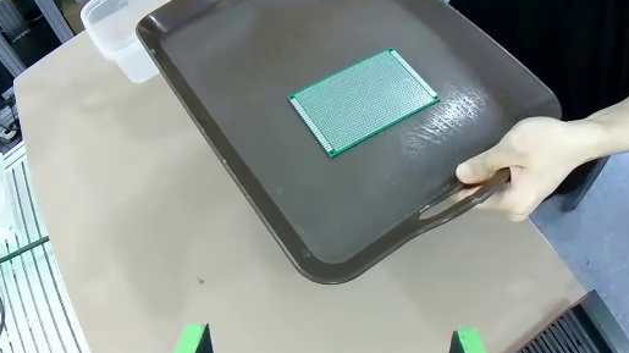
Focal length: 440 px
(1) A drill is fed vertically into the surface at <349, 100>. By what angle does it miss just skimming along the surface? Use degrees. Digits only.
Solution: 88
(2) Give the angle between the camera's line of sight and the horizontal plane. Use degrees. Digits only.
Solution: 61
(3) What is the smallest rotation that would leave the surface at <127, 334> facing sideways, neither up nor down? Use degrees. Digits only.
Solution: 90
